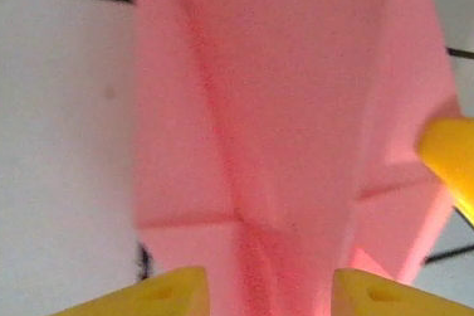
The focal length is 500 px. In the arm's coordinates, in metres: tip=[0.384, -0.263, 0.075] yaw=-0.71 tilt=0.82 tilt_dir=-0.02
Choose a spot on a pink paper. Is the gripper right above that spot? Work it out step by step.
Pink paper: at (293, 74)
Spot straight below the gripper: (125, 233)
Offset right in the picture ≈ 0.044 m
Offset up in the picture ≈ 0.047 m
Picture right, in the arm's axes = (cos(yaw), sin(yaw)) = (cos(-0.71), sin(-0.71)) = (0.758, -0.652)
Picture up, in the arm's axes = (-sin(yaw), cos(yaw)) = (0.652, 0.758)
Move = offset right × picture right + offset up × picture up = 0.044 × (0.758, -0.652) + 0.047 × (0.652, 0.758) = (0.064, 0.007) m
New position = tip + move = (0.384, -0.263) + (0.064, 0.007) = (0.448, -0.256) m
Distance to move = √(0.064² + 0.007²) = 0.064 m
Lined up (within 0.02 m)? 0.064 ≥ 0.02, so no
